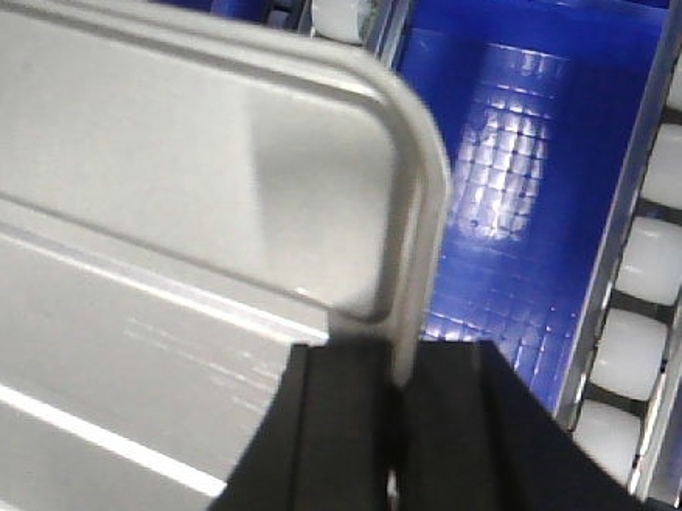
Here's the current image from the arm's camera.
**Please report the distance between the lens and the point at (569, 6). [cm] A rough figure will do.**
62 centimeters

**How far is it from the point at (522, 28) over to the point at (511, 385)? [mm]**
704 millimeters

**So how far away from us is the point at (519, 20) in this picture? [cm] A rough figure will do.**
72 centimeters

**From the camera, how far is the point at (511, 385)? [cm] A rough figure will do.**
11 centimeters

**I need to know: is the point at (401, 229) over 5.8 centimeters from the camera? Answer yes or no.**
yes

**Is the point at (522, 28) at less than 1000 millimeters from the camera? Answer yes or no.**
yes

